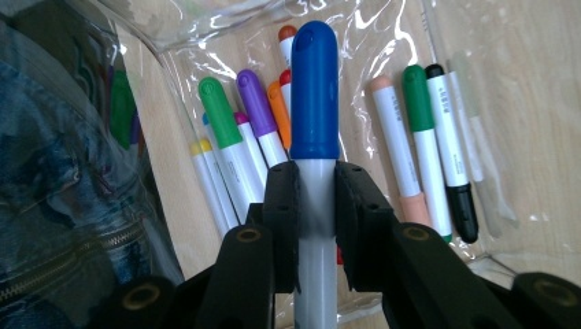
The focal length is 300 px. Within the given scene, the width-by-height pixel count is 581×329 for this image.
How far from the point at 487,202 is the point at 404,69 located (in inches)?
4.94

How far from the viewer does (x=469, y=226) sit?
21.9cm

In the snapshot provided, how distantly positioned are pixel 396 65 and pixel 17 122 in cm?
29.2

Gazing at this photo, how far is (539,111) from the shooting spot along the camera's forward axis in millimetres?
231

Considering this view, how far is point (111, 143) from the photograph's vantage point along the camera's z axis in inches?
9.50

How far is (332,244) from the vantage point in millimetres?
107

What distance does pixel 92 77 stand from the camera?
0.771ft

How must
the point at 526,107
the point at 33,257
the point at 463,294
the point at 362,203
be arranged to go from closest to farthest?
1. the point at 463,294
2. the point at 362,203
3. the point at 33,257
4. the point at 526,107

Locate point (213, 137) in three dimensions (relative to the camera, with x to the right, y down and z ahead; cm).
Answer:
(-5.4, -1.9, 21.0)

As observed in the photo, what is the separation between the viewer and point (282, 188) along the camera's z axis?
3.47 inches

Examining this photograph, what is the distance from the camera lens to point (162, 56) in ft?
0.697

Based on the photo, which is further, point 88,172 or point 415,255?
point 88,172

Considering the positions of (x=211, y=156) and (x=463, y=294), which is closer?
(x=463, y=294)

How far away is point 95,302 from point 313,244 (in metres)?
0.211

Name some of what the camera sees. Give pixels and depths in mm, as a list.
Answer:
- blue-capped marker (314, 103): 107 mm

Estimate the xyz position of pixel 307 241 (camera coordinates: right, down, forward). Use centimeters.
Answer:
(0.6, 2.7, 10.4)

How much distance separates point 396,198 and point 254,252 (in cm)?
18.9

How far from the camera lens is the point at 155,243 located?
238 millimetres
